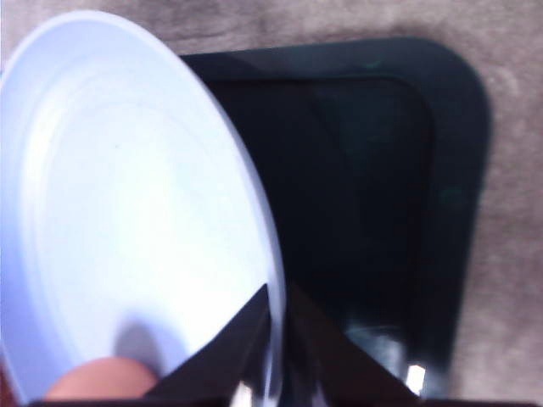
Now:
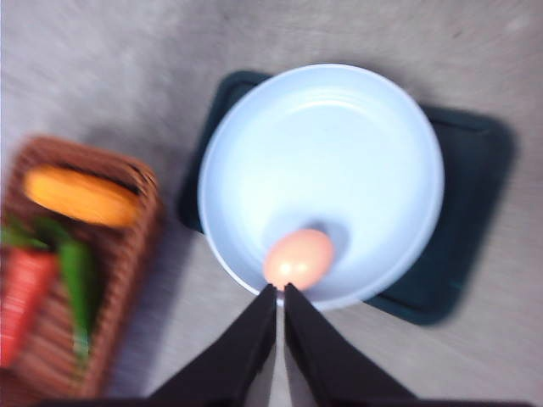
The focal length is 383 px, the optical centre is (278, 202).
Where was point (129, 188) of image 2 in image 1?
out of view
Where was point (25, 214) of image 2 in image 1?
out of view
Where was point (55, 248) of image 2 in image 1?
out of view
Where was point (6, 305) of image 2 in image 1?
out of view
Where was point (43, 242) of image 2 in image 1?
out of view
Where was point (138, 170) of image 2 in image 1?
out of view
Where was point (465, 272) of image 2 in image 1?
out of view
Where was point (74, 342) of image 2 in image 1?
out of view
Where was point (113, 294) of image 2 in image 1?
out of view
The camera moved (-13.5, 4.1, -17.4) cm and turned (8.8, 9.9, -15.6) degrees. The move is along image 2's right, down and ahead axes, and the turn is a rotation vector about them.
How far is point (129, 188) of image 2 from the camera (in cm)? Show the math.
In image 1: out of view, so can't triangulate
Estimated depth ≈ 37.5 cm
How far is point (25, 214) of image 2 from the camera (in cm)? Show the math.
In image 1: out of view, so can't triangulate
Estimated depth ≈ 41.0 cm
